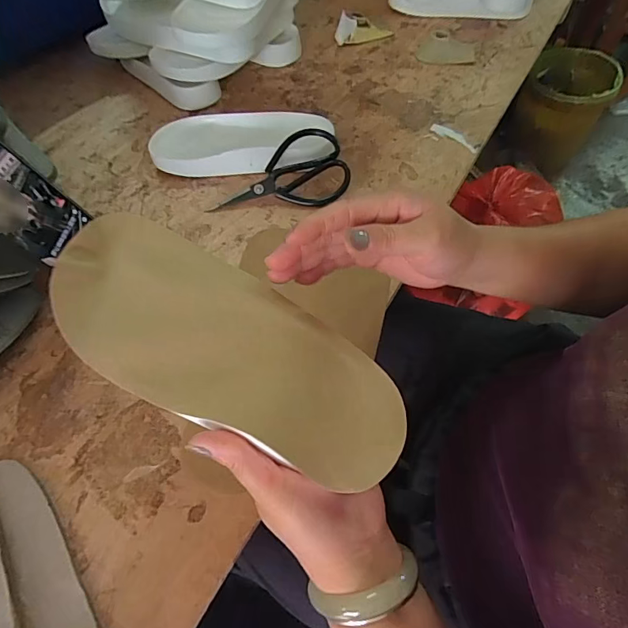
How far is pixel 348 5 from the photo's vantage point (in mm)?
778

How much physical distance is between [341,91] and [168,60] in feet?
0.810

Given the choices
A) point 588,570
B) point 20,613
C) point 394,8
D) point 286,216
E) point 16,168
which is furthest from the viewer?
point 394,8

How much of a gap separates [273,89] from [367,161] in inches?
8.19

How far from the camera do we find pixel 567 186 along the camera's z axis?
4.705 feet

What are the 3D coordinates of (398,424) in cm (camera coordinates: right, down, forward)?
(5.2, 6.8, 25.9)

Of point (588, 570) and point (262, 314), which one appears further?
point (262, 314)

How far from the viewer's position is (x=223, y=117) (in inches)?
21.97

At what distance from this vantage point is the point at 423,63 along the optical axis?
64.6 cm

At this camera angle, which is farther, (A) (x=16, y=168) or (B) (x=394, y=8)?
(B) (x=394, y=8)

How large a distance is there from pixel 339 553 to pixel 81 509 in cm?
22.7

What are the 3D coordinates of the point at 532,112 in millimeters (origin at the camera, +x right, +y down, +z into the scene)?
(728, -672, 1401)

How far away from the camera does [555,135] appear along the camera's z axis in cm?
142.1

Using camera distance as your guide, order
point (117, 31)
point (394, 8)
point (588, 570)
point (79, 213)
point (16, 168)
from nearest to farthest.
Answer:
point (588, 570) → point (16, 168) → point (79, 213) → point (117, 31) → point (394, 8)

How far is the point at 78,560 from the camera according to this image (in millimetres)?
322

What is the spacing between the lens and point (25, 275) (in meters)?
0.414

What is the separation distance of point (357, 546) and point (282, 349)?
0.410 feet

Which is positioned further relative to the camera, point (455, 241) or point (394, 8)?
point (394, 8)

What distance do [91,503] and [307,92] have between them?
0.583m

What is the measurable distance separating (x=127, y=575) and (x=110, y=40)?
683 mm

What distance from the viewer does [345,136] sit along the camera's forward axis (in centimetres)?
56.7

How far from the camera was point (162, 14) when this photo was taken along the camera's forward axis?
56.1 cm

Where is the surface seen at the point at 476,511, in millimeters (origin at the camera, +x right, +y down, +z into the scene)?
(133, 162, 344)
